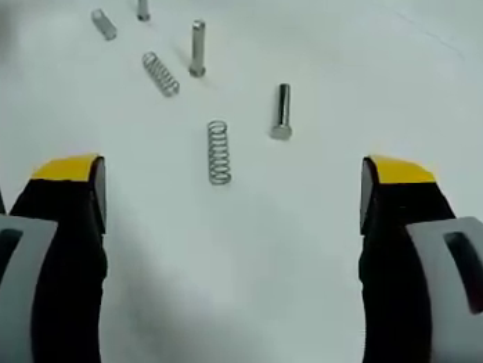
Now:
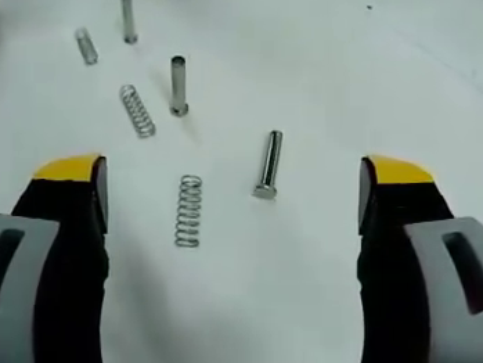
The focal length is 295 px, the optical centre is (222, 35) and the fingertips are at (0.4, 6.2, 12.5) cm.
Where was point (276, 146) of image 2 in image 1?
[286, 95]
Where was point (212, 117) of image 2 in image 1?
[227, 75]
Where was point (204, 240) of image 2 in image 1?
[233, 176]
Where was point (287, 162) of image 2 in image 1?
[297, 109]
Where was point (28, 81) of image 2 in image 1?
[50, 58]
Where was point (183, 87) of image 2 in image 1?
[201, 51]
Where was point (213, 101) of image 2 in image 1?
[227, 63]
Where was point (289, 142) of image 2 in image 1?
[297, 93]
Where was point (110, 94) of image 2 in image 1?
[131, 64]
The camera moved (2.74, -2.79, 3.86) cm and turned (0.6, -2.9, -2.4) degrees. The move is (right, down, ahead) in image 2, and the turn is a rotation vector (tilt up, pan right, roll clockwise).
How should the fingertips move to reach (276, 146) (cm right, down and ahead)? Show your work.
Same point in image 1: (286, 95)
Lens distortion: too large to triangulate
Depth ≈ 22.4 cm
Right of the camera ≈ 4.4 cm
Down from the camera ≈ 9.0 cm
From the fingertips = (right, down, depth) - fingertips = (4.4, 9.0, 22.4) - (0.4, 6.2, 12.5) = (4.0, 2.8, 9.9) cm
Between the fingers? no
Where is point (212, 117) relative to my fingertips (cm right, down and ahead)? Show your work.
Same point in image 1: (227, 75)
Lens distortion: small
With the camera's turn undone = (227, 75) rotated by (-0.6, 2.9, 2.4) degrees = (240, 79)
Parallax in y = 79 - 117 = -38 px
Pixels from centre = 79 - 35 = 44 px
Depth = (focal length * move down - pixels from centre * move ahead) / parallax = (295 * (-2.79) - 44 * 3.86) / (-38) = (-823.05 - 169.84) / (-38) = -992.89 / (-38) = 26.1 cm
Right of the camera ≈ -0.9 cm
Down from the camera ≈ 7.5 cm
From the fingertips = (right, down, depth) - fingertips = (-0.9, 7.5, 26.1) - (0.4, 6.2, 12.5) = (-1.3, 1.3, 13.6) cm
Between the fingers? no
